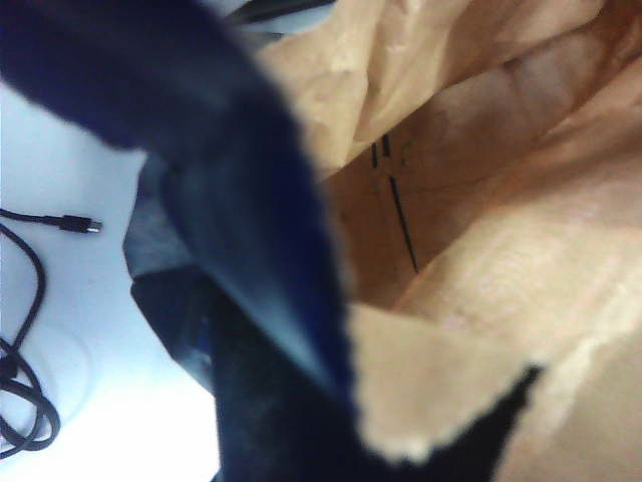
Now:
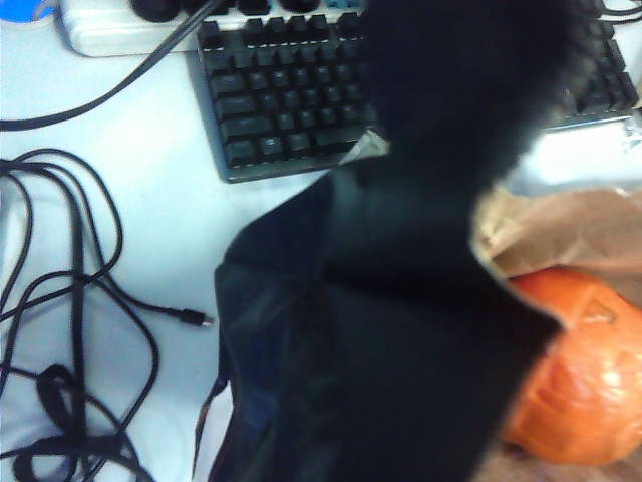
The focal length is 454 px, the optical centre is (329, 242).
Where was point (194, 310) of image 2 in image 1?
[75, 215]
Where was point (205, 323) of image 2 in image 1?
[91, 229]
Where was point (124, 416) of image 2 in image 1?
[15, 336]
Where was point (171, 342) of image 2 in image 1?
[55, 254]
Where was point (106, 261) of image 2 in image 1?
out of view
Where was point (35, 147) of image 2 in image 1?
out of view
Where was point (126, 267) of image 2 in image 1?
out of view
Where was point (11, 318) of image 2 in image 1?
out of view
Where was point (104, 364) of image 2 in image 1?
out of view
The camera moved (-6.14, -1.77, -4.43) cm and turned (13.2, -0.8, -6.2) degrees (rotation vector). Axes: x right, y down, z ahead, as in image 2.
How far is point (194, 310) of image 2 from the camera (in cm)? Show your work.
In image 1: (75, 215)
Lens distortion: small
Without the rotation = (75, 215) rotated by (-13.2, 0.8, 6.2) degrees = (80, 293)
Parallax in x = 80 - 194 = -114 px
Pixels from centre = 80 - 329 = -249 px
Depth = (focal length * move right - pixels from centre * move ahead) / parallax = (454 * (-6.14) - (-249) * (-4.43)) / (-114) = (-2787.56 - 1103.07) / (-114) = -3890.63 / (-114) = 34.1 cm
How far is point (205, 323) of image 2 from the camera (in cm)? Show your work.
In image 1: (91, 229)
Lens distortion: small
Without the rotation = (91, 229) rotated by (-13.2, 0.8, 6.2) degrees = (93, 309)
Parallax in x = 93 - 205 = -112 px
Pixels from centre = 93 - 329 = -236 px
Depth = (focal length * move right - pixels from centre * move ahead) / parallax = (454 * (-6.14) - (-236) * (-4.43)) / (-112) = (-2787.56 - 1045.48) / (-112) = -3833.04 / (-112) = 34.2 cm
